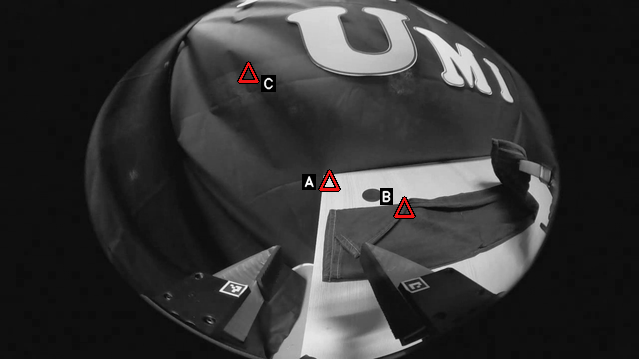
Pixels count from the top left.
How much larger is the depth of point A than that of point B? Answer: Approx. 18.6cm
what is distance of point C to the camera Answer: Approx. 26.9cm
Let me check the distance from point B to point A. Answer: Approx. 24.5cm
